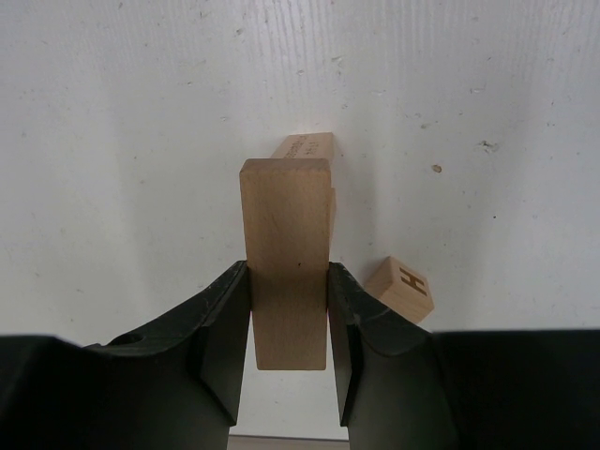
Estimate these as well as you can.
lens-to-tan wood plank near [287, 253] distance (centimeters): 13.1
